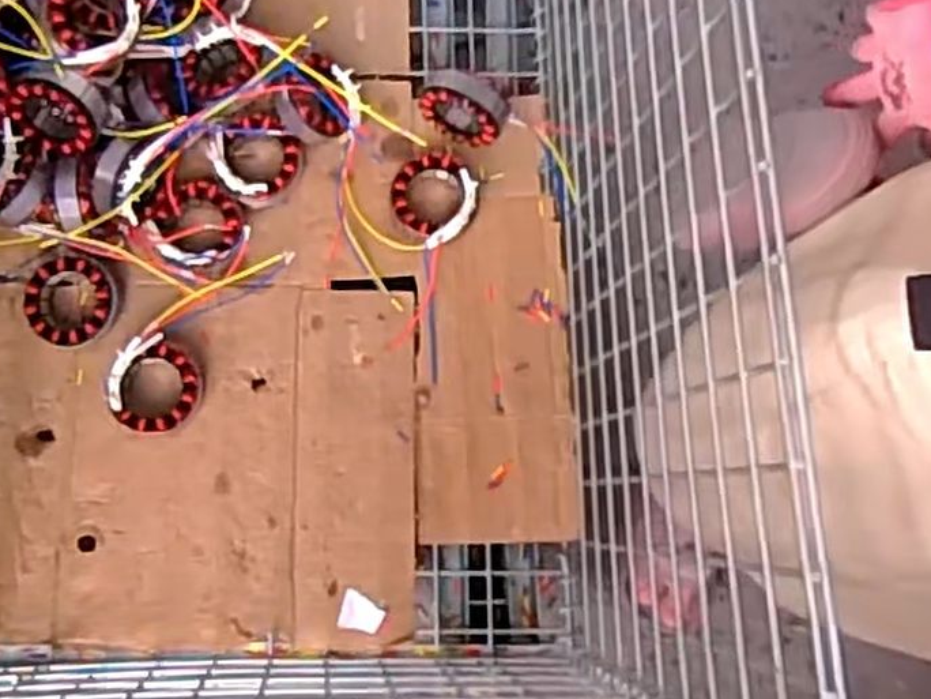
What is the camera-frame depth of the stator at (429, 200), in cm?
99.6
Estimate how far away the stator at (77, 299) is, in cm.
97.1
